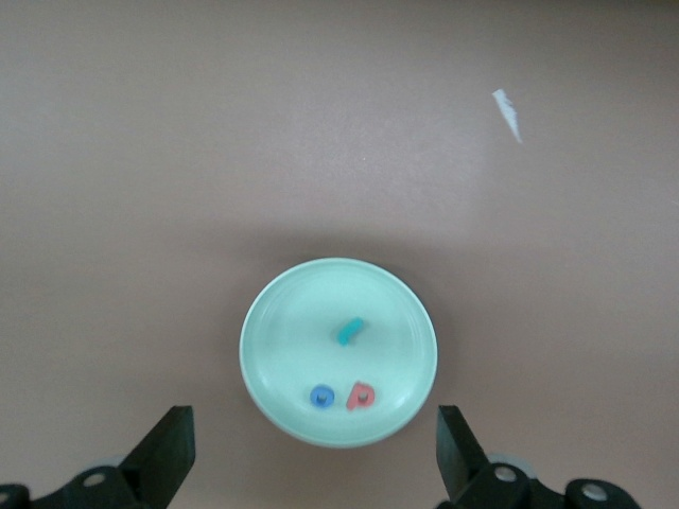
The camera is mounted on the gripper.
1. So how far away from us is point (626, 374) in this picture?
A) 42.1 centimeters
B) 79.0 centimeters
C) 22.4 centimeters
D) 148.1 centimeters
A)
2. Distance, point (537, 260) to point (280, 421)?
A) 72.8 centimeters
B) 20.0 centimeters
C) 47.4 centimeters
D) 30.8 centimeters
D)
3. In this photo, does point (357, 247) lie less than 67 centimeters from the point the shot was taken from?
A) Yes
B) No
A)
